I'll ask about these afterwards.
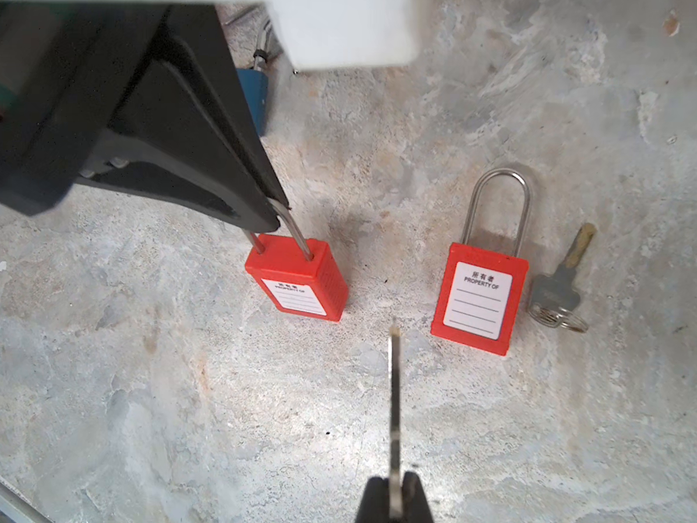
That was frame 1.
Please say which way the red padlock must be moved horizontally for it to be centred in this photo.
left
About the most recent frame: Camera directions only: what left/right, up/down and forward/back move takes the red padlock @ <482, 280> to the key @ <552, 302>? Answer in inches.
1.5 right, 0.4 down, 0.4 forward
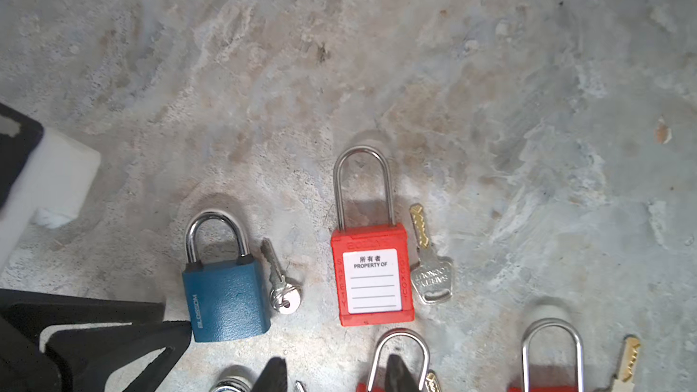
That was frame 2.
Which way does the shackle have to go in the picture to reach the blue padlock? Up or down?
down
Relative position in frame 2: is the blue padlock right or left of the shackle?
left
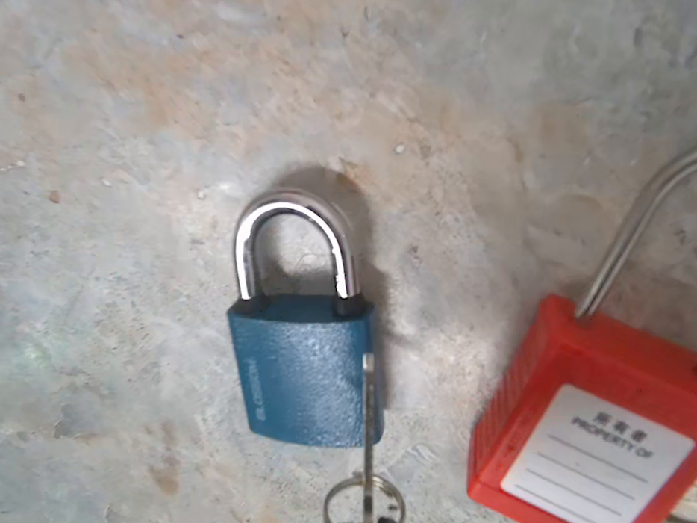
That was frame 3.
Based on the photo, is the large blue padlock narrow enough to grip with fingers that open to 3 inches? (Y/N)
Y
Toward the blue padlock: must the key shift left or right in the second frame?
left
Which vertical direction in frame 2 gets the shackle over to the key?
down
